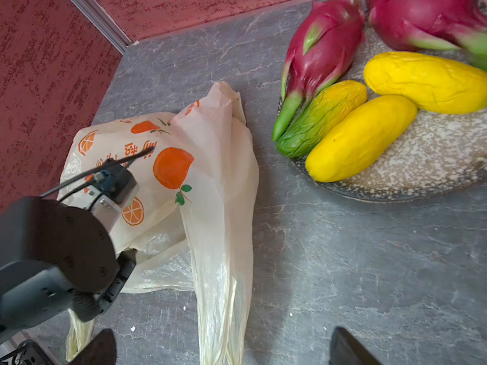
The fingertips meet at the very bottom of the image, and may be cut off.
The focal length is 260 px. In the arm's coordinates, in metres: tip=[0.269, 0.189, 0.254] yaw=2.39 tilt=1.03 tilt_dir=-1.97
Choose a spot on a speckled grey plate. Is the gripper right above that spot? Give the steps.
Speckled grey plate: pixel (454, 152)
Where the gripper would land: (330, 345)
Gap right in the picture ≈ 0.156 m
Gap up in the picture ≈ 0.169 m
Picture right, in the arm's axes = (cos(yaw), sin(yaw)) = (cos(2.39), sin(2.39)) = (-0.731, 0.683)
Picture up, in the arm's axes = (-sin(yaw), cos(yaw)) = (-0.683, -0.731)
Move = gap right * picture right + gap up * picture up = 0.156 * (-0.731, 0.683) + 0.169 * (-0.683, -0.731) = (-0.229, -0.017) m
New position = tip + move = (0.269, 0.189) + (-0.229, -0.017) = (0.040, 0.172) m
Length of the move = sqrt((-0.229)^2 + (-0.017)^2) = 0.230 m
Lined up (within 0.02 m)? 0.230 >= 0.02, so no
